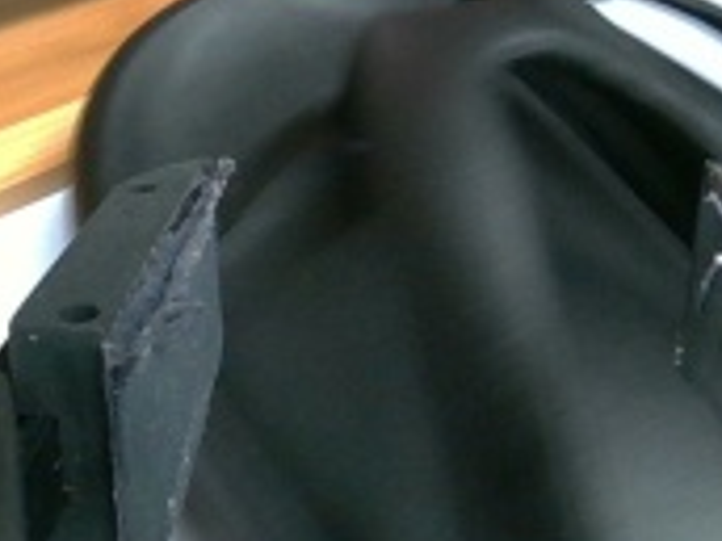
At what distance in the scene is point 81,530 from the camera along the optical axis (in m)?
0.08

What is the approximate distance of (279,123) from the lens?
0.24 m

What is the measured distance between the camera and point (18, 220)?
0.23 meters

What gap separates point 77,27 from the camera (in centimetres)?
28.0

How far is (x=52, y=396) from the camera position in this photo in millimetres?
72

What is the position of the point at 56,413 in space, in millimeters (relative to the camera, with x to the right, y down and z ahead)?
(-24, 11, 73)

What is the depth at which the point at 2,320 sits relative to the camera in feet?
0.69

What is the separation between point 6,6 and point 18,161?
0.08 m

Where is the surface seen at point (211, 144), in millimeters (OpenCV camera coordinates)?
(-38, -33, 233)

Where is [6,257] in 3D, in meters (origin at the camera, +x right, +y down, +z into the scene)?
(-0.086, -0.003, 0.223)

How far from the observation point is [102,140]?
8.81 inches

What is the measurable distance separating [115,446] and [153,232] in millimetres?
21

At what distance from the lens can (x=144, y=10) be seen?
292 mm

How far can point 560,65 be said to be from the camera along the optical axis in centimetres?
22.3
